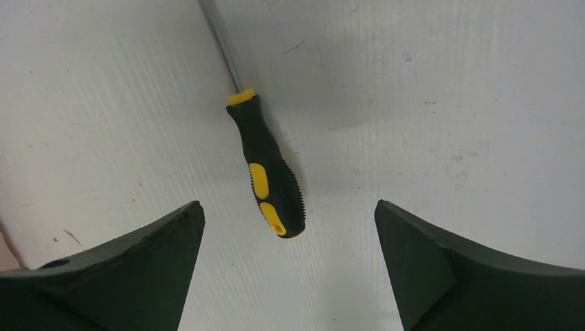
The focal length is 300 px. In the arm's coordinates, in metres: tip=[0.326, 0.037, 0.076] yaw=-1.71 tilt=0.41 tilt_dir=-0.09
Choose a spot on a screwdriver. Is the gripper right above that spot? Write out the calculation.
Screwdriver: pixel (274, 185)
Going straight down, the gripper lands at: (293, 154)
Offset right in the image ≈ -0.011 m
Offset up in the image ≈ -0.011 m
Image right, in the arm's axes = (cos(yaw), sin(yaw)) = (cos(-1.71), sin(-1.71)) = (-0.139, -0.990)
Image up, in the arm's axes = (-sin(yaw), cos(yaw)) = (0.990, -0.139)
Move = offset right · image right + offset up · image up = -0.011 · (-0.139, -0.990) + (-0.011) · (0.990, -0.139) = (-0.009, 0.012) m
New position = tip + move = (0.326, 0.037) + (-0.009, 0.012) = (0.317, 0.049) m
Length of the move = √((-0.009)² + 0.012²) = 0.015 m
Lined up (within 0.02 m)? 0.015 < 0.02, so yes
